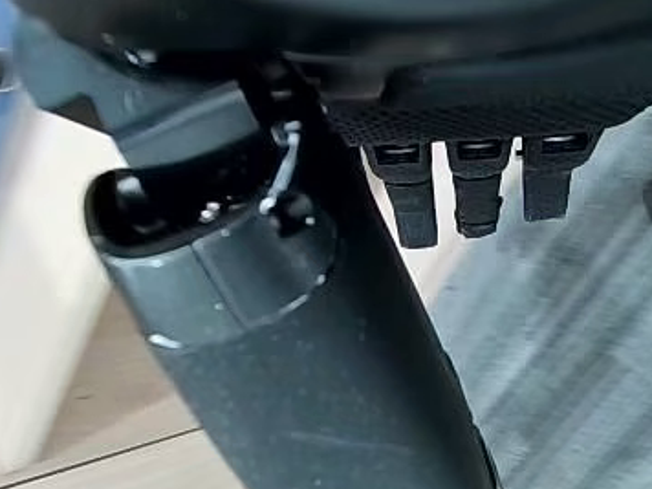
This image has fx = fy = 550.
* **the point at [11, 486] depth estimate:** 394 millimeters
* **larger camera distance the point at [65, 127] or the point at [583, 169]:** the point at [583, 169]
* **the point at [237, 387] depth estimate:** 73 millimeters
